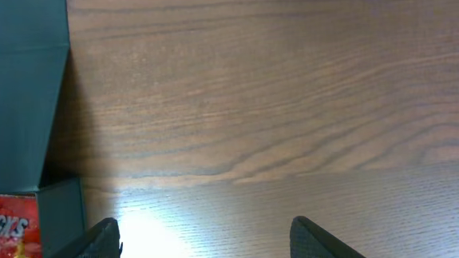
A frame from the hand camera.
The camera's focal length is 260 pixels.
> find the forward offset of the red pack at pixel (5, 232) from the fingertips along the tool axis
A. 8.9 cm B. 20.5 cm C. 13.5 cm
C
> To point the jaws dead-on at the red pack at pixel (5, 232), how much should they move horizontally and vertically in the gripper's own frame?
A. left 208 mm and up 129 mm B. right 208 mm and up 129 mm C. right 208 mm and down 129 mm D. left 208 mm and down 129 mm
D
